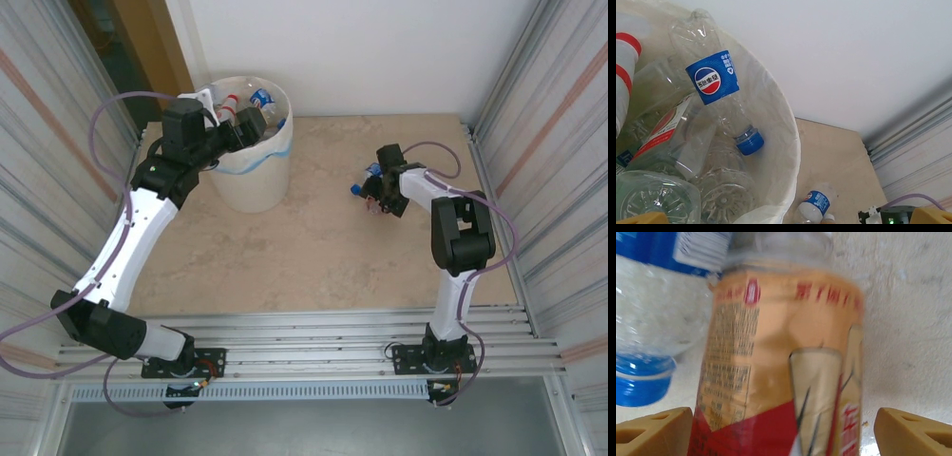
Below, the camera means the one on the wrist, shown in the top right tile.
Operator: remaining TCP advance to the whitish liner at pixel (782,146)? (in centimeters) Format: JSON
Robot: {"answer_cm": 15.1}
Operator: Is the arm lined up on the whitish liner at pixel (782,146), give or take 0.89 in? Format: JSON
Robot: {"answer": false}
